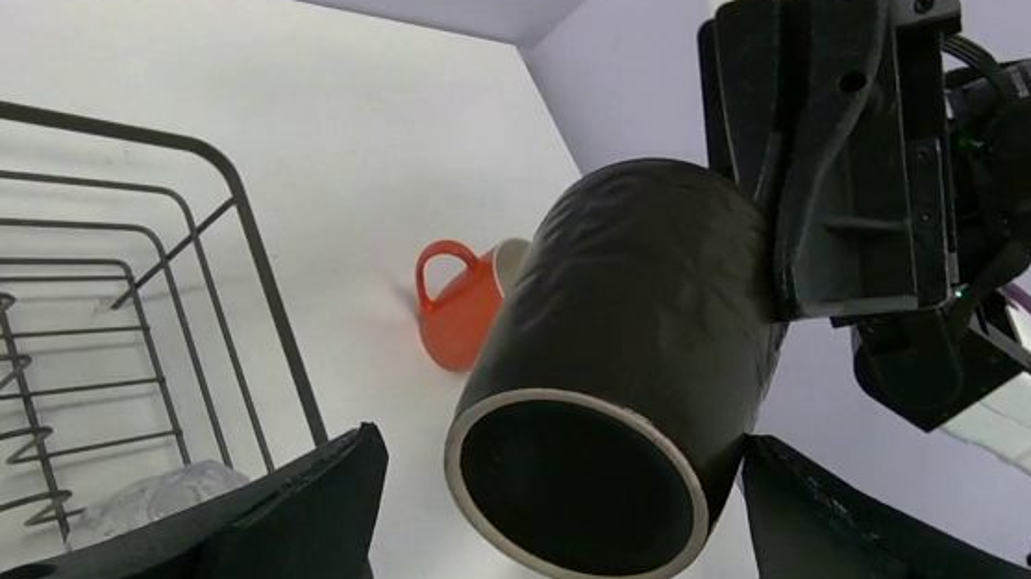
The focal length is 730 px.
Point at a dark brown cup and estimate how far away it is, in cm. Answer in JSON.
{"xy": [606, 411], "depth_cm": 11.3}
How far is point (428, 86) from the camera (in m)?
0.714
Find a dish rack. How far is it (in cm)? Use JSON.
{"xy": [145, 330], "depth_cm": 40.7}
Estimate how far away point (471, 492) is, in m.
0.132
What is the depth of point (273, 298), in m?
0.360
